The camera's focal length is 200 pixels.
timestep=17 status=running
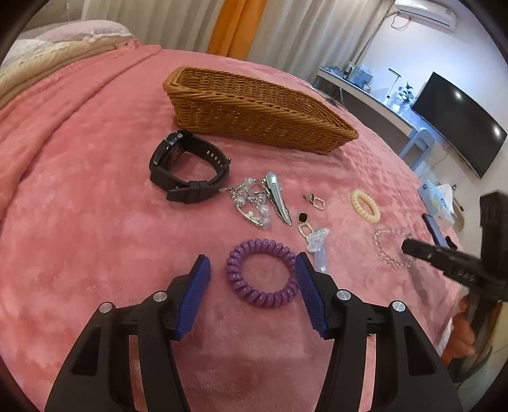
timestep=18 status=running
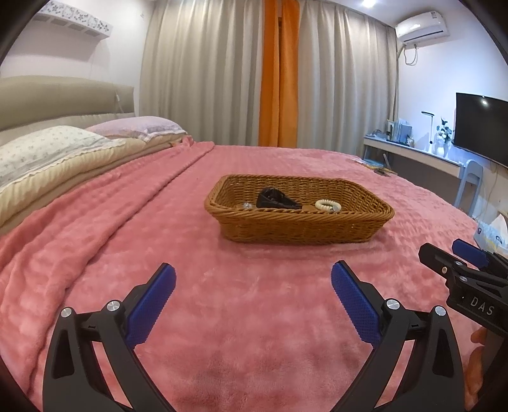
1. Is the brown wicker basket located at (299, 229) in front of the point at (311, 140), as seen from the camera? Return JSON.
{"result": true}
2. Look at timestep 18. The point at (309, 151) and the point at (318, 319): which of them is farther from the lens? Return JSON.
{"result": "point at (309, 151)"}
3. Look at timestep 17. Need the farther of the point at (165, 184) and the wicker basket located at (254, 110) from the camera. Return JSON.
{"result": "wicker basket located at (254, 110)"}
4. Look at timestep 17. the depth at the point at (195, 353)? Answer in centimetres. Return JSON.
{"result_cm": 8.1}
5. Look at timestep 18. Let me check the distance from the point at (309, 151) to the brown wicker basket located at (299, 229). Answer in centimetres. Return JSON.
{"result_cm": 116.8}
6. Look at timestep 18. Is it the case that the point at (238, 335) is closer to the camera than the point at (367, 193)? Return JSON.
{"result": true}
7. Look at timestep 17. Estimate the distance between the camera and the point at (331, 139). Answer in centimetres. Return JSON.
{"result_cm": 25.5}
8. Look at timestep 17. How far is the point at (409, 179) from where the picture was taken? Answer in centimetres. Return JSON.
{"result_cm": 49.0}
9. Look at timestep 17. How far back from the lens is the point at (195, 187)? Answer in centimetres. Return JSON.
{"result_cm": 14.4}
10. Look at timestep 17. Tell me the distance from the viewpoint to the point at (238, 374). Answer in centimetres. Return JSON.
{"result_cm": 7.9}
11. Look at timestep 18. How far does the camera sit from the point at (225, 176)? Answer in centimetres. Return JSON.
{"result_cm": 38.5}
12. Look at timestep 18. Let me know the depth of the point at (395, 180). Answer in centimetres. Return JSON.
{"result_cm": 73.9}
